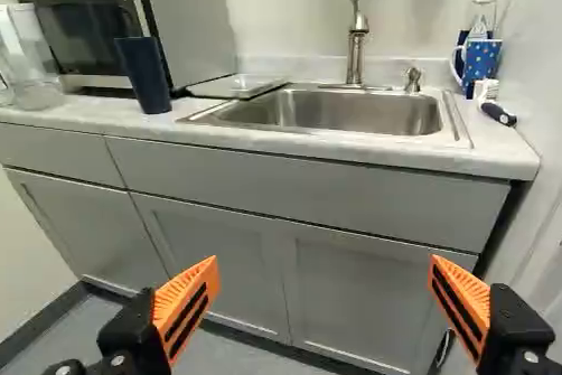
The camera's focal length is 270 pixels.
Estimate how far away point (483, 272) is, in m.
0.56
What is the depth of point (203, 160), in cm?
60.1
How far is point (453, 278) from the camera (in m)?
0.15
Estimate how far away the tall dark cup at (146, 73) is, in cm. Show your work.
True span ≈ 8.3 cm
Opposite edges: (130, 79), (165, 67)
Span in pixels = √((165 - 130)² + (79 - 67)²) = 37 px
Distance from the camera = focal length · true span / span in pixels = 270 · 8.3 / 37 = 60.6 cm
